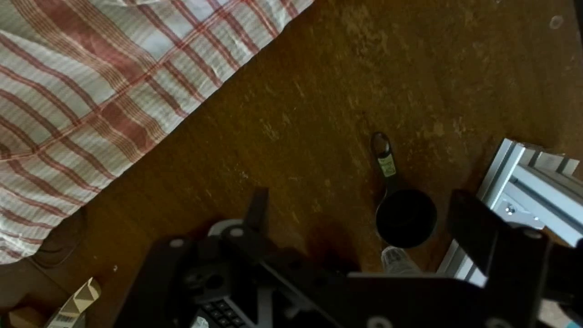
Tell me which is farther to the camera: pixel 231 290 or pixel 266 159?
pixel 266 159

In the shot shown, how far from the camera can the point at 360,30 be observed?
37.5cm

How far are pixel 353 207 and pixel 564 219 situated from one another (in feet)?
0.760

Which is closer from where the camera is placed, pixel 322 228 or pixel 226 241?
pixel 226 241

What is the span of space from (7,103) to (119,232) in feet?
0.657

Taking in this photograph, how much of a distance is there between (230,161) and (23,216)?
10.09 inches

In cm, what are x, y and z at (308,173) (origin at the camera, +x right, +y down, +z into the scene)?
(1.9, 1.0, 44.3)

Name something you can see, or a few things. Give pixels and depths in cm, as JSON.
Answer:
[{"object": "dark measuring cup", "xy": [407, 218], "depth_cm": 47.8}]

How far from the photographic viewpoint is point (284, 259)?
9.3 cm

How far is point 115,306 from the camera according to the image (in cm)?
51.6

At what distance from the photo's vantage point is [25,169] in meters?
0.386

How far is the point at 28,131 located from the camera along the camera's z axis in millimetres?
387

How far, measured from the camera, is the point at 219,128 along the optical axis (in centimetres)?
41.1

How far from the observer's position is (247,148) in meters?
0.424

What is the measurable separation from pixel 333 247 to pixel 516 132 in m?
0.290

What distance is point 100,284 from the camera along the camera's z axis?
49.7cm

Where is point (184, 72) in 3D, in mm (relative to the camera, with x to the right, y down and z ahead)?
(-125, -106, 379)

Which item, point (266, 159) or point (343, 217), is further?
point (343, 217)
